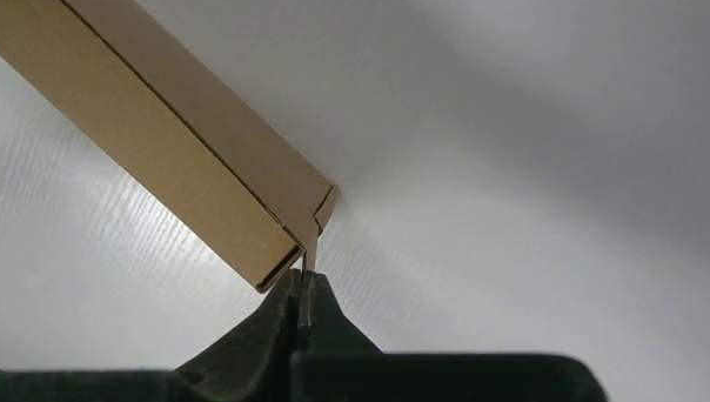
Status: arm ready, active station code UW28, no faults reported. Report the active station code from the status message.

UW28

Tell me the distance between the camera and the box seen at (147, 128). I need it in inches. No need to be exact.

6 in

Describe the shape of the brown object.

It is long and rectangular with straight edges.

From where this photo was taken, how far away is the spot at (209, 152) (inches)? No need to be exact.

6 in

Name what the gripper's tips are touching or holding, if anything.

A cardboard flap, it appears

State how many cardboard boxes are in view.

One

